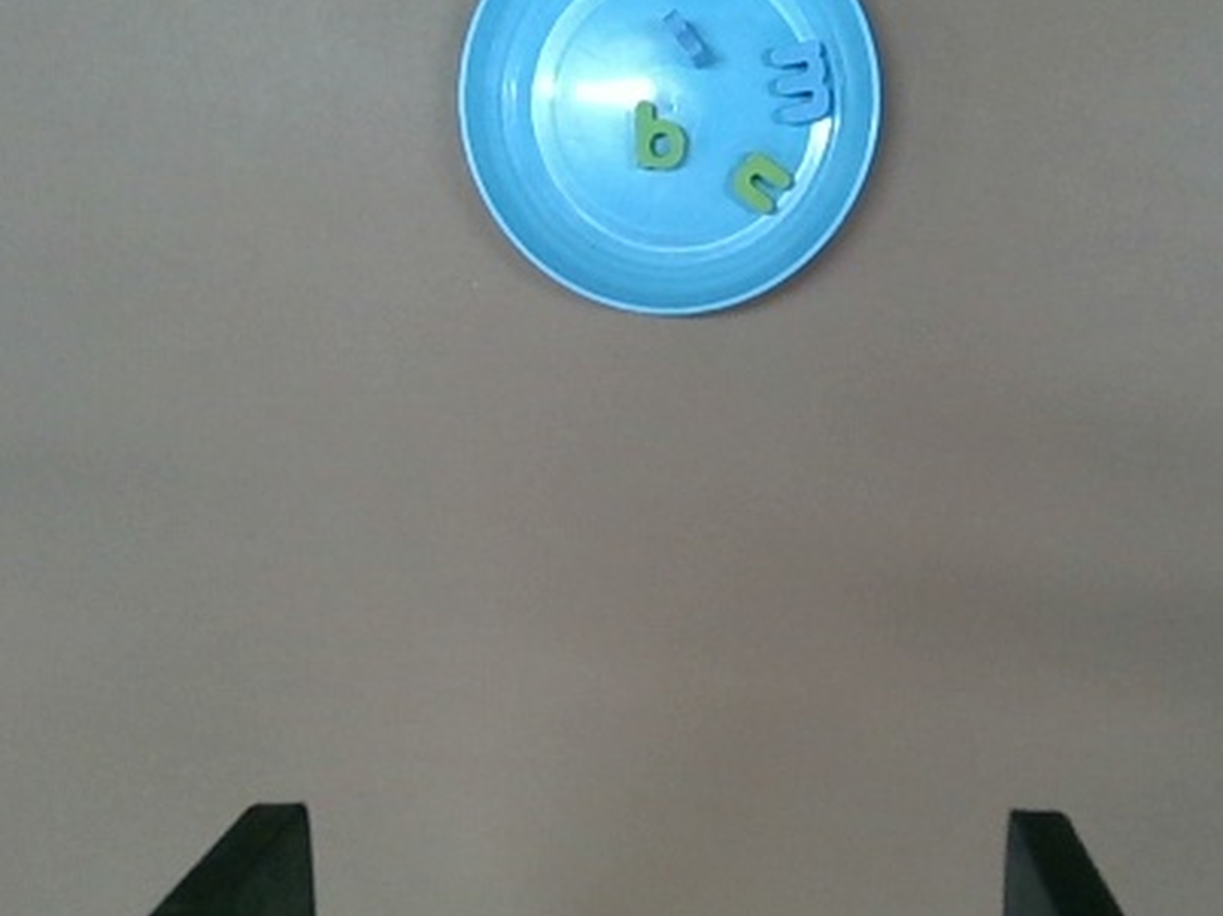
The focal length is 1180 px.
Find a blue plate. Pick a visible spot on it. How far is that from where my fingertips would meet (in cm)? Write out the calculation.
Where the fingertips would meet: pixel (658, 875), depth ≈ 16.4 cm
Blue plate: pixel (672, 83), depth ≈ 57.1 cm
Forward = object depth - fingertip depth = 57.1 - 16.4 = 40.7 cm
Right of the fingertips ≈ -1.9 cm
Down from the fingertips ≈ -23.1 cm
Straight-line distance = √(forward² + right² + down²) = √(40.7² + (-1.9)² + (-23.1)²) = 46.8 cm
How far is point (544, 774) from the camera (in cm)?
64.6
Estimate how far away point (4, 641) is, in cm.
64.4
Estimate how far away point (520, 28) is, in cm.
56.1
